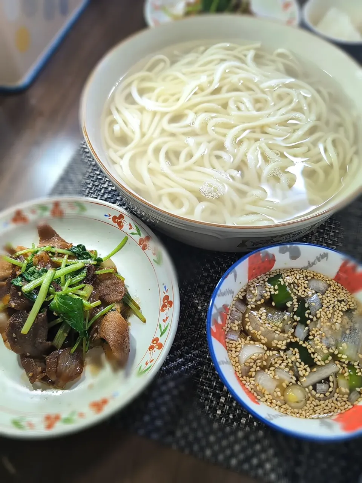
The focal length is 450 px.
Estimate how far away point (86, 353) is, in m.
0.38
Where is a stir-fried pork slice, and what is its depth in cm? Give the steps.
Pixel: (115, 336)
Edge pixels: (109, 310), (123, 365)
Span in pixels = sqrt((123 - 109)^2 + (365 - 310)^2) = 57 px
Physical span ≈ 4.6 cm
Depth = focal length * physical span / span in pixels = 450 * 4.6 / 57 = 36.3 cm
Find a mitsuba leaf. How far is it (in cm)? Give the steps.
Pixel: (70, 311)
Edge pixels: (55, 293), (86, 335)
Span in pixels = sqrt((86 - 55)^2 + (335 - 293)^2) = 52 px
Physical span ≈ 4.2 cm
Depth = focal length * physical span / span in pixels = 450 * 4.2 / 52 = 36.3 cm
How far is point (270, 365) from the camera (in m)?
0.36
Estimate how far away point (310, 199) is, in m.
0.44
